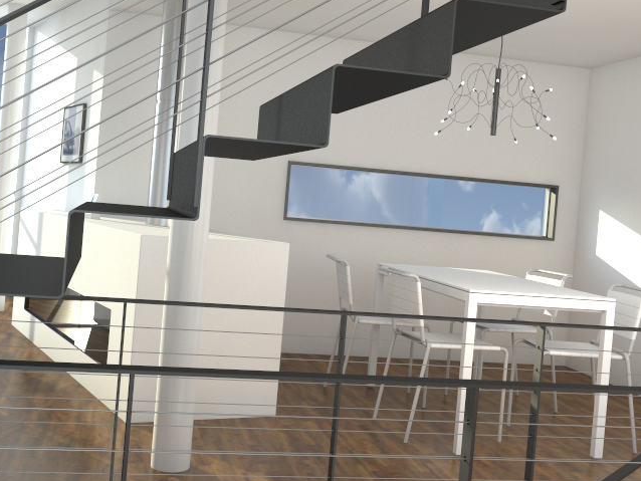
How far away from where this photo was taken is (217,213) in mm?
6008

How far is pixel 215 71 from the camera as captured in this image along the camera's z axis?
3.31m

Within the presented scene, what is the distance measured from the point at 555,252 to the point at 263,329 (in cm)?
306

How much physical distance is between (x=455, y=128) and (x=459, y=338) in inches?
93.8

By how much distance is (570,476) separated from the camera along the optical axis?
12.4 ft

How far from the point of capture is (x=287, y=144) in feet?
5.79

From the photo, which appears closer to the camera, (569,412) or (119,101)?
(569,412)

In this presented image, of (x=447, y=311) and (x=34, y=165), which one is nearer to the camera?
(x=447, y=311)

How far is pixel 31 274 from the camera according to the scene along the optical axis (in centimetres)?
203

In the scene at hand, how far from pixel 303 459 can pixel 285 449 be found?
146 mm

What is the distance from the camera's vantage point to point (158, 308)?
13.2 feet

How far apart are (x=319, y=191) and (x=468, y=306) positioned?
8.31 ft

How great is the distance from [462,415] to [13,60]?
4716mm

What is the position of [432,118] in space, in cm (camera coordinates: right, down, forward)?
(79, -86, 631)

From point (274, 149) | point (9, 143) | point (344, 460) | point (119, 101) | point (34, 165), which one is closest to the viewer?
point (274, 149)

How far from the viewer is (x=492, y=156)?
6.43m

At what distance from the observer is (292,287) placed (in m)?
6.16

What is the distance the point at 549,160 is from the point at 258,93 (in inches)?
86.3

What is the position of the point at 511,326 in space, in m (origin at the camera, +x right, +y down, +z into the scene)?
(1.07, 0.48, 5.04)

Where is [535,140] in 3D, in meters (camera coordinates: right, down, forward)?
(1.56, -0.73, 6.50)

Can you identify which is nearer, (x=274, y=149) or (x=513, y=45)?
(x=274, y=149)

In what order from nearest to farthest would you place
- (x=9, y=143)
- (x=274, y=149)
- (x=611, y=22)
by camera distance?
1. (x=274, y=149)
2. (x=611, y=22)
3. (x=9, y=143)

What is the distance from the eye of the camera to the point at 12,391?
4.38 meters
